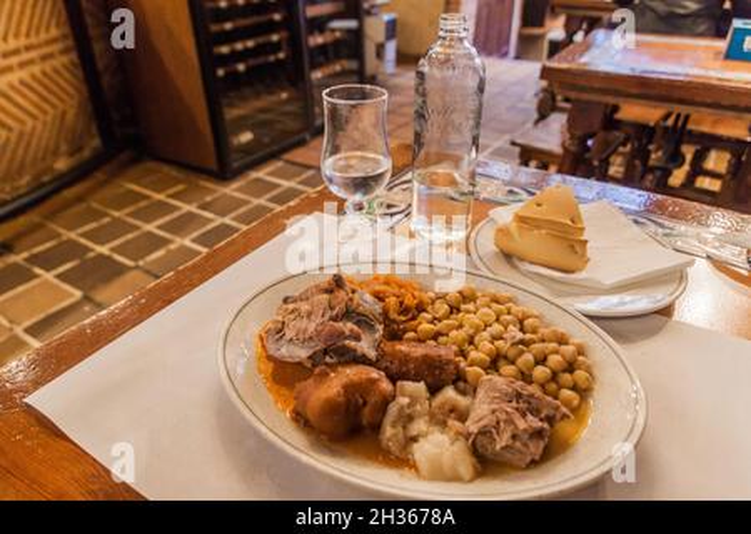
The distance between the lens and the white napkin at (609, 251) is seventy-one centimetres.
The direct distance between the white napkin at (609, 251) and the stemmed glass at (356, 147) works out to twenty-five centimetres.
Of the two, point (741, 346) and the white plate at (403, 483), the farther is point (741, 346).
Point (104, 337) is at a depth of sixty-three centimetres.
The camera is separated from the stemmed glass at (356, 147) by seventy-five centimetres.
